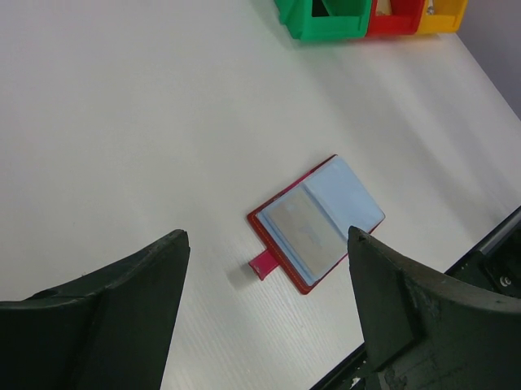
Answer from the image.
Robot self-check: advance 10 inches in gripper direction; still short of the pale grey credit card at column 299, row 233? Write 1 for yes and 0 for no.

0

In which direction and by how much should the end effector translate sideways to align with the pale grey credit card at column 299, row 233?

1.4 inches to the right

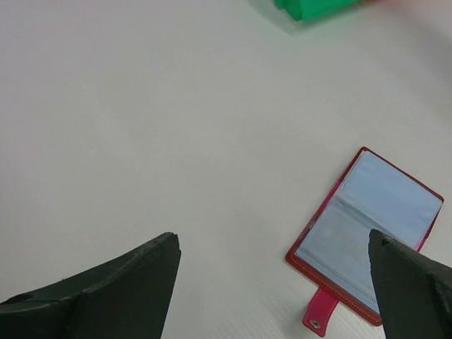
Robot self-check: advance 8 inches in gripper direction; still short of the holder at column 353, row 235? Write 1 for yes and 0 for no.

0

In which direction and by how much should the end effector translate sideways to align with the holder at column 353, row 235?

3.0 inches to the right

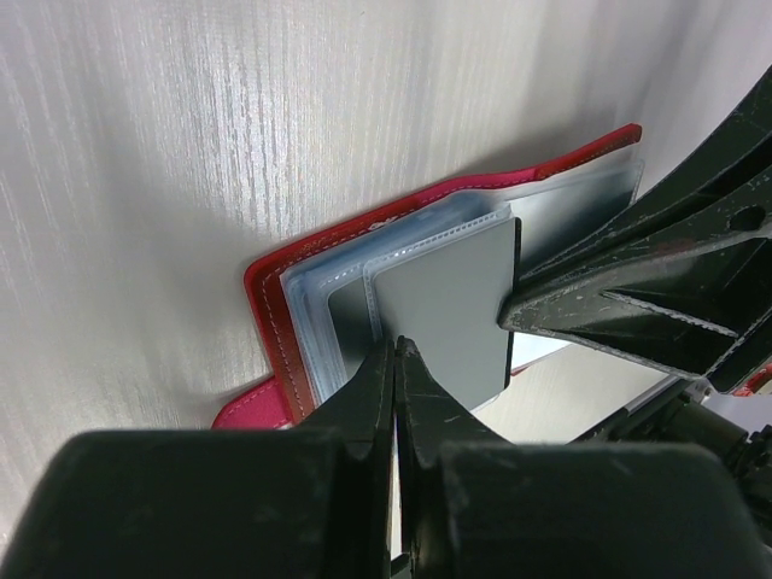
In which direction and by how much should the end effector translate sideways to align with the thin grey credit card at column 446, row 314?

0.7 inches to the right

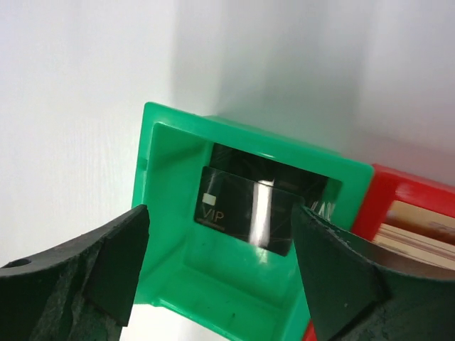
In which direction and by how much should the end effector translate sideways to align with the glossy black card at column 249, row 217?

0.8 inches to the right

